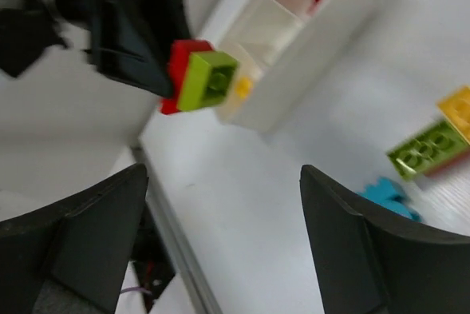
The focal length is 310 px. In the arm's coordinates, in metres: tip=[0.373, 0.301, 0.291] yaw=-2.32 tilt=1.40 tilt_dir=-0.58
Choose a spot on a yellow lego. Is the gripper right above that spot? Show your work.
Yellow lego: pixel (462, 108)
Going straight down, the gripper lands at: (410, 233)
Error right in the picture ~ 0.081 m
Error up in the picture ~ 0.098 m
Picture right, in the arm's axes = (cos(yaw), sin(yaw)) = (cos(-2.32), sin(-2.32)) = (-0.681, -0.732)
Picture up, in the arm's axes = (-sin(yaw), cos(yaw)) = (0.732, -0.681)
Move = error right * picture right + error up * picture up = 0.081 * (-0.681, -0.732) + 0.098 * (0.732, -0.681) = (0.017, -0.126) m
New position = tip + move = (0.373, 0.301) + (0.017, -0.126) = (0.390, 0.175) m
Length of the move = sqrt(0.017**2 + (-0.126)**2) = 0.127 m
Lined up (within 0.02 m)? 0.127 >= 0.02, so no
